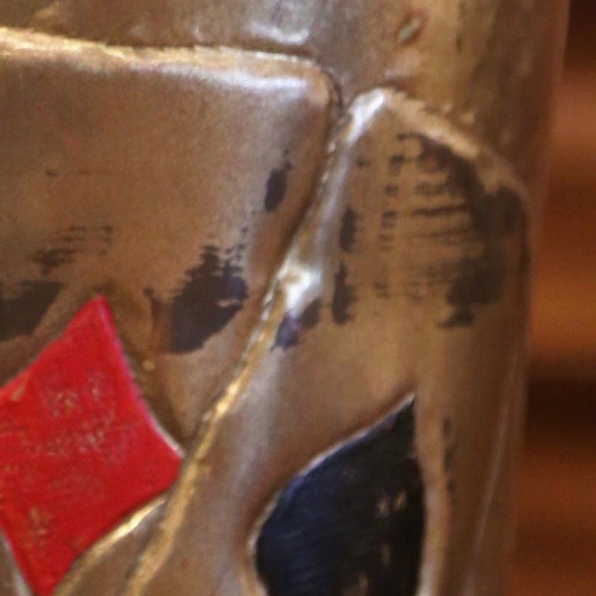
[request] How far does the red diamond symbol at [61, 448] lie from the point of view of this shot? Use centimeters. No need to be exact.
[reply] Roughly 59 cm.
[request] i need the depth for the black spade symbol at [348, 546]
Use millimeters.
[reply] Roughly 607 mm.
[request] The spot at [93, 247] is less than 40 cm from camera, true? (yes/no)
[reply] No.
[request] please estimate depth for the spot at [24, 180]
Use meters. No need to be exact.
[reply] Roughly 0.58 m.
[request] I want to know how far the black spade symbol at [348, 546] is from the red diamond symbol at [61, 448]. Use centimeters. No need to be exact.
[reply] Roughly 5 cm.
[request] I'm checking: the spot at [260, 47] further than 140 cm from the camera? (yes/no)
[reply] No.
